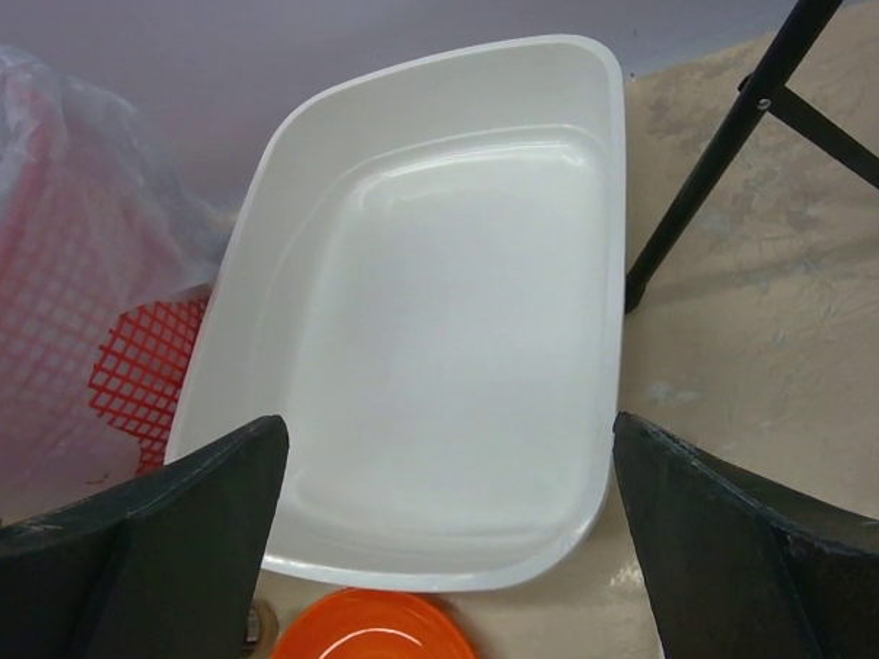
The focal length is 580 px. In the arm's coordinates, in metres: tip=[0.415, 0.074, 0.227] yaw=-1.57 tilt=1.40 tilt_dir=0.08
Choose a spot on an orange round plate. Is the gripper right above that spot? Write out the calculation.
Orange round plate: at (360, 645)
Going straight down, the gripper lands at: (563, 530)
Error right in the picture ≈ -0.140 m
Error up in the picture ≈ -0.042 m
Picture right, in the arm's axes = (cos(yaw), sin(yaw)) = (cos(-1.57), sin(-1.57)) = (0.001, -1.000)
Picture up, in the arm's axes = (-sin(yaw), cos(yaw)) = (1.000, 0.001)
Move = error right × picture right + error up × picture up = -0.140 × (0.001, -1.000) + (-0.042) × (1.000, 0.001) = (-0.042, 0.140) m
Target = tip + move = (0.415, 0.074) + (-0.042, 0.140) = (0.373, 0.214) m
Distance to move = √((-0.042)² + 0.140²) = 0.146 m
Lined up (within 0.02 m)? 0.146 ≥ 0.02, so no
